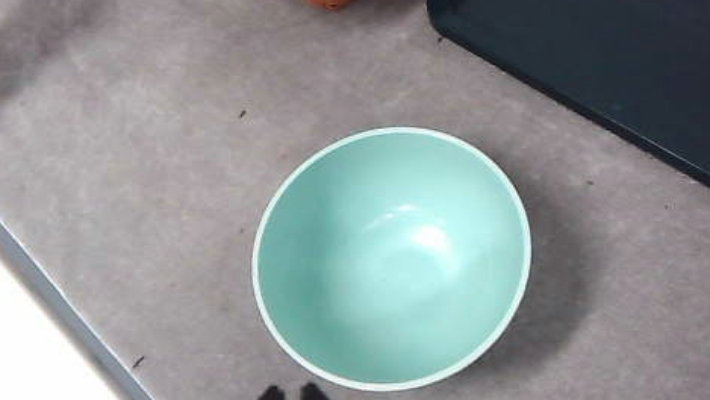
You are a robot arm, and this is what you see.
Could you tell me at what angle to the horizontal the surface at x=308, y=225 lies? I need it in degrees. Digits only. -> 55
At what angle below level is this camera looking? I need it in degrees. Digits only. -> 62
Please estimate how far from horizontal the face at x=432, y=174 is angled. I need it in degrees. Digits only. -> 64
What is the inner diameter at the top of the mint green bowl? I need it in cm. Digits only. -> 11.4
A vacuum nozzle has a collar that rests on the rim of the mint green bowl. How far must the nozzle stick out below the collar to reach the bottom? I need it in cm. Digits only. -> 4.1
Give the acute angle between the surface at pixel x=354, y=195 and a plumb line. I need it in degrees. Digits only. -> 35
